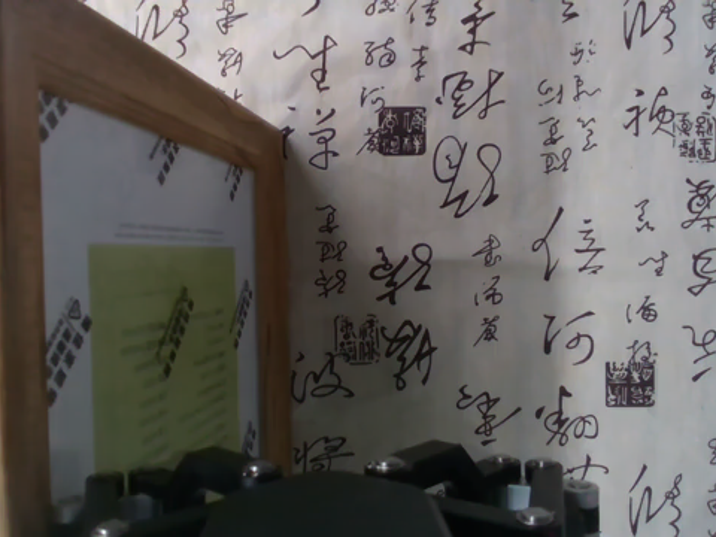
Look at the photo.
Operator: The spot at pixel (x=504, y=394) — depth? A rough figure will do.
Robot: I'd say 43 cm.
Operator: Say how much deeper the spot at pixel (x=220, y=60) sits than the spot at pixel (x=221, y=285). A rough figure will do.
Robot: The spot at pixel (x=220, y=60) is 8 cm farther back.
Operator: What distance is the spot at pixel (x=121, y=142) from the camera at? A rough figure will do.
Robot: Roughly 23 cm from the viewpoint.
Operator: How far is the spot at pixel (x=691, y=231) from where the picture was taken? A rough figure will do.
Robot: 43 cm.
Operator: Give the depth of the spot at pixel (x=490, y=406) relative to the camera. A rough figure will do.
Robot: The depth is 43 cm.
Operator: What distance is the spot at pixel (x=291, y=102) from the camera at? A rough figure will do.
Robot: Somewhere near 42 cm.
